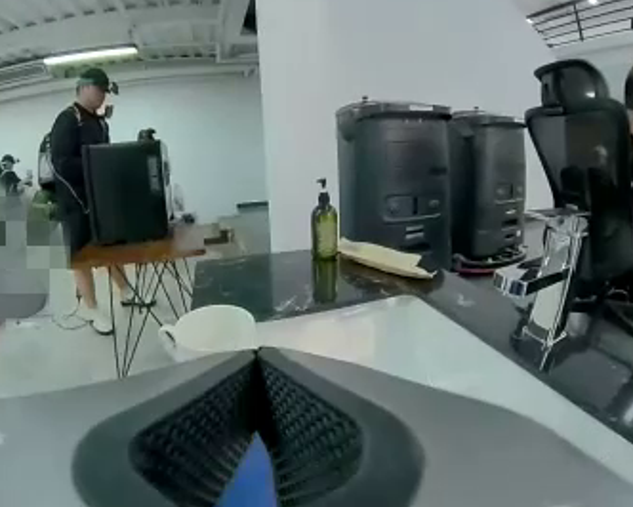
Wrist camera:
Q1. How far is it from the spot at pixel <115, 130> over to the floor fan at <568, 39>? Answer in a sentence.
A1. I'd need a view that shows the floor fan, and this one doesn't.

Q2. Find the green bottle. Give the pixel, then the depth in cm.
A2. <323, 225>, 63.2 centimetres

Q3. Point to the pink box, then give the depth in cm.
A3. The camera can't see the pink box from here.

